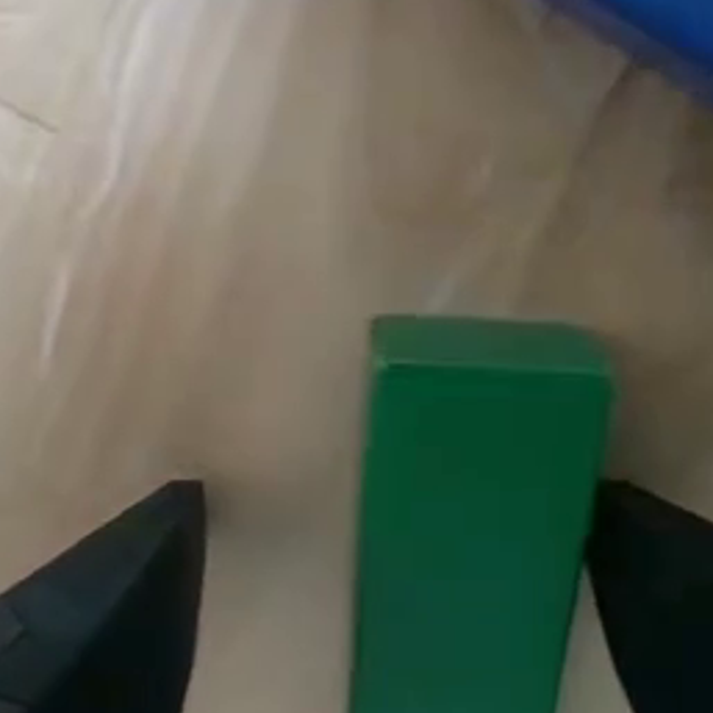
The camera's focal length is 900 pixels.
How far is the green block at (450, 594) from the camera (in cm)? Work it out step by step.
Physical size: about 2.4 cm
Opposite edges: (357, 589), (575, 603)
Apparent size = sqrt((575 - 357)^2 + (603 - 589)^2) = 218 px
Distance = focal length * physical size / apparent size = 900 * 2.4 / 218 = 9.9 cm
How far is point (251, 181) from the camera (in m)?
0.095
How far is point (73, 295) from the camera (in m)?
0.101
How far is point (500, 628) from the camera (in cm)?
9.7
